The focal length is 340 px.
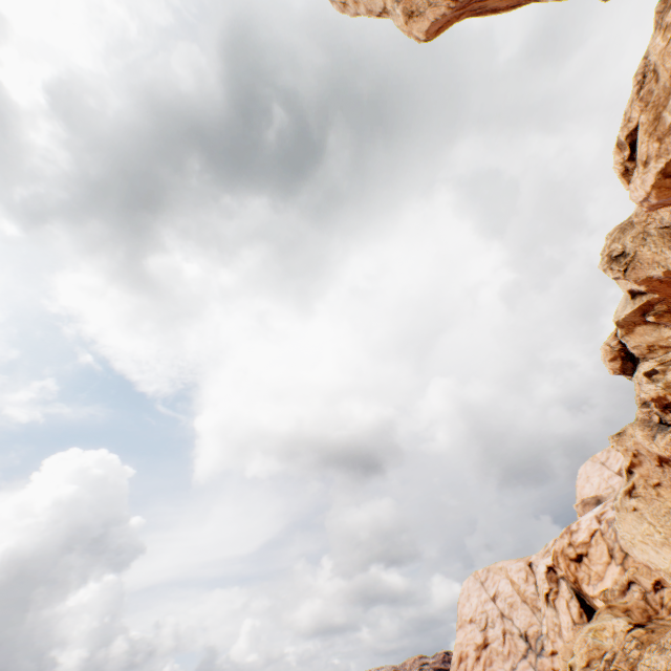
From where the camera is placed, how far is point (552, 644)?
51.9 m

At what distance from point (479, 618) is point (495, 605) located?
4740 mm

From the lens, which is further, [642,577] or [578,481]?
[578,481]

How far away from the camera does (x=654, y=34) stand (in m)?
12.1

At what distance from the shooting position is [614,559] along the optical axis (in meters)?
44.8

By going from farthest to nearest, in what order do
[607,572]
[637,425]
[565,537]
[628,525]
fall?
[565,537] → [607,572] → [628,525] → [637,425]

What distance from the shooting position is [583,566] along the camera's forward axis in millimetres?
48812

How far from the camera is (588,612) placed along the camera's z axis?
48719mm

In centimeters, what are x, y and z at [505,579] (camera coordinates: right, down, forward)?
(3783, 5413, 7450)

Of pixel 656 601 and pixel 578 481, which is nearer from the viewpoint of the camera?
pixel 656 601

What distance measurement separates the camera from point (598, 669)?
31.9 m

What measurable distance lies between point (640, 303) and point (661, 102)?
14601mm

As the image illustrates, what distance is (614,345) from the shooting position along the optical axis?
2730cm

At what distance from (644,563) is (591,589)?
19.2 metres

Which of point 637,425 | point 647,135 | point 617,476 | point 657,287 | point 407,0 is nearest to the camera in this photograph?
point 647,135

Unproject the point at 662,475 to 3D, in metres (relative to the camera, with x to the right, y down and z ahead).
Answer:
(29.04, 12.44, 29.83)

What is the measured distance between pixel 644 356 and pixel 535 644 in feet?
227

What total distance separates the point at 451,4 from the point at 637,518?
45303mm

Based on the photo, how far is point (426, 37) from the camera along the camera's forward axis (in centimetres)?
1753

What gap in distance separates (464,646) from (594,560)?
4357 centimetres

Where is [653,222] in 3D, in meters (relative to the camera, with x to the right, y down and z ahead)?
(16.21, -5.74, 17.09)

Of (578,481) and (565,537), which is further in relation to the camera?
(578,481)

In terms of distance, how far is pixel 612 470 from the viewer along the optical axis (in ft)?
226
